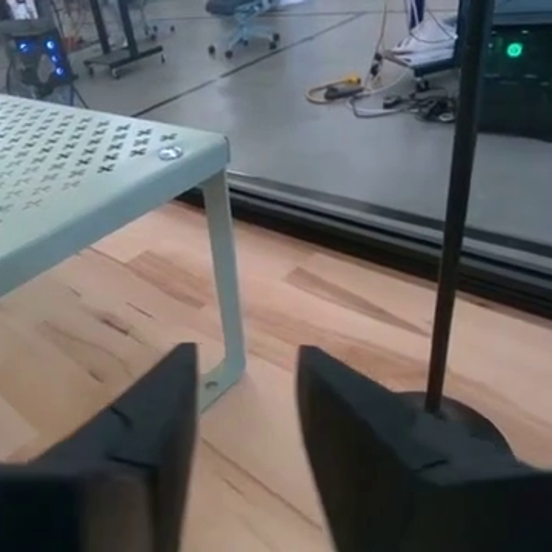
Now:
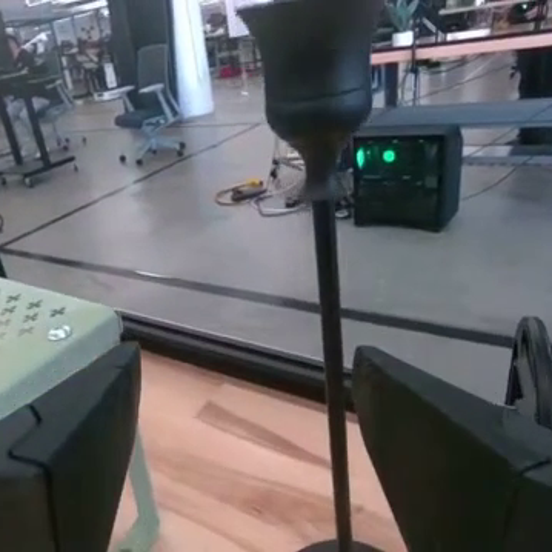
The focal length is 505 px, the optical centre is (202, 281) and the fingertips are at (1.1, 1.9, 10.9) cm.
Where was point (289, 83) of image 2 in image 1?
out of view
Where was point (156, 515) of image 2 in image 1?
[243, 357]
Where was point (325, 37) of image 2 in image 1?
out of view
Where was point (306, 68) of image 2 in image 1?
out of view
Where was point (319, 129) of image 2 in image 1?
out of view
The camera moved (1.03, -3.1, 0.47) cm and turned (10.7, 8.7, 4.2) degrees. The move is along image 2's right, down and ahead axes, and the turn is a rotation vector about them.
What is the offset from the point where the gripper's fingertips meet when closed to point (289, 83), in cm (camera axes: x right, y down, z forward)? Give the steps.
Same point in image 1: out of view, so can't triangulate
Estimated depth ≈ 11.2 cm
Right of the camera = (x − centre x) × depth ÷ focal length = (289 − 202) × 11.2 ÷ 505 = 1.9 cm
Down from the camera = (y − centre y) × depth ÷ focal length = (83 − 281) × 11.2 ÷ 505 = -4.4 cm
From the fingertips = (right, down, depth) − fingertips = (1.9, -4.4, 11.2) − (1.1, 1.9, 10.9) = (0.8, -6.3, 0.3) cm
Would the fingertips close on that exact spot? no
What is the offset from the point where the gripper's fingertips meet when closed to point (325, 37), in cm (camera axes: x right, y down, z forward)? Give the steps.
Same point in image 1: out of view, so can't triangulate
Estimated depth ≈ 10.6 cm
Right of the camera = (x − centre x) × depth ÷ focal length = (325 − 202) × 10.6 ÷ 505 = 2.6 cm
Down from the camera = (y − centre y) × depth ÷ focal length = (37 − 281) × 10.6 ÷ 505 = -5.1 cm
From the fingertips = (right, down, depth) − fingertips = (2.6, -5.1, 10.6) − (1.1, 1.9, 10.9) = (1.5, -7.0, -0.3) cm
Would the fingertips close on that exact spot? no
